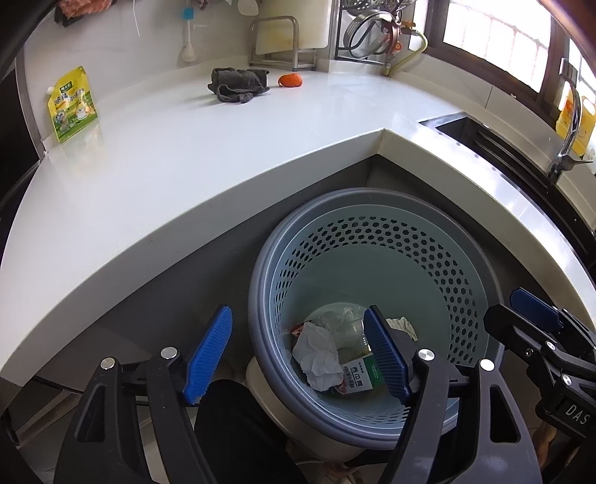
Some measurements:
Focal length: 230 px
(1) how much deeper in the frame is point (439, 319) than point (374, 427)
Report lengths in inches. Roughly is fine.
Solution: 6 in.
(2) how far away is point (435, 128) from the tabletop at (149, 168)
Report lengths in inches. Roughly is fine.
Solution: 15 in.
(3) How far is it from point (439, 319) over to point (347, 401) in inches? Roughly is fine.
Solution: 8 in.
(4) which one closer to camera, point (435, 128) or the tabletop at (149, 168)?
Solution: The tabletop at (149, 168).
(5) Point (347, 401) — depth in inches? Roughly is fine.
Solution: 12 in.
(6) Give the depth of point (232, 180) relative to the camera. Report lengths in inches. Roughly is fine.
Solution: 6 in.
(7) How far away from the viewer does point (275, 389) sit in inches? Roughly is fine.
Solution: 5 in.
